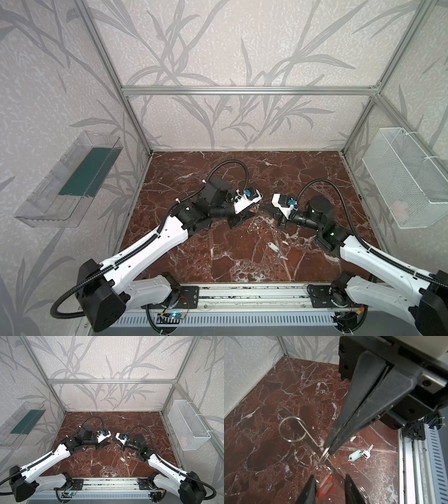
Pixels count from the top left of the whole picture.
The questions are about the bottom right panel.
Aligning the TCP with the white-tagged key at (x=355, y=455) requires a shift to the right.
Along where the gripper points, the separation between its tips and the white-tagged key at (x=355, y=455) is 189 mm.
